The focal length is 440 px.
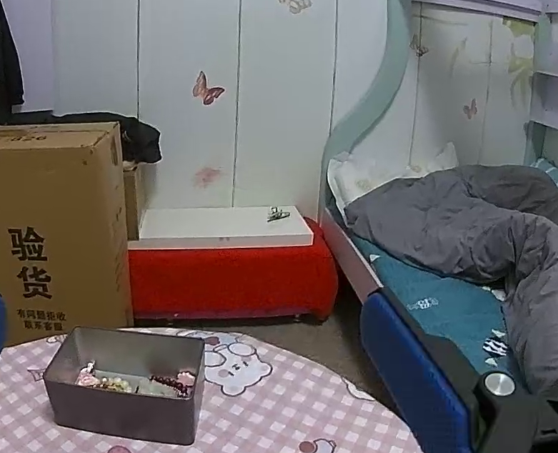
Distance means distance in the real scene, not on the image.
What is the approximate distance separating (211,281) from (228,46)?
2.928ft

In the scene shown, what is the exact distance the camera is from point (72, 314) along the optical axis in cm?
114.2

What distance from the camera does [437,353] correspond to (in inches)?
3.46

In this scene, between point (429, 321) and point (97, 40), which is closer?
point (429, 321)

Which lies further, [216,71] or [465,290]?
[216,71]

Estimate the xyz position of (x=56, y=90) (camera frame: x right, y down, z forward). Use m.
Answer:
(-0.860, -0.528, 1.510)

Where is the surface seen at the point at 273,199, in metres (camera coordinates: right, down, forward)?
(-0.021, -0.113, 1.869)

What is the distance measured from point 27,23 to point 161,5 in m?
0.52

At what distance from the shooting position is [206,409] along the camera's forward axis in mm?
431

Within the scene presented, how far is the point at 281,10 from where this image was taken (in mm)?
1574

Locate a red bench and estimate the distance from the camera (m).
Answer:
(231, 278), 1.572 m

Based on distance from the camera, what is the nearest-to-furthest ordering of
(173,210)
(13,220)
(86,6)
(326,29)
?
(13,220) → (86,6) → (326,29) → (173,210)

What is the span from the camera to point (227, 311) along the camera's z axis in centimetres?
163.0

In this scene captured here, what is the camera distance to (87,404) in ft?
1.17

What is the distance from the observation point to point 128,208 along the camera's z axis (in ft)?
4.66

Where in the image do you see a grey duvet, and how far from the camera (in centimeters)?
(541, 246), 99.4 centimeters

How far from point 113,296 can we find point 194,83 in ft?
2.95

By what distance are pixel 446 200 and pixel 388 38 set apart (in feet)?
2.32

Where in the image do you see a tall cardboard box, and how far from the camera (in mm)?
(45,231), 1026 mm

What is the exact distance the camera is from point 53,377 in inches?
14.50
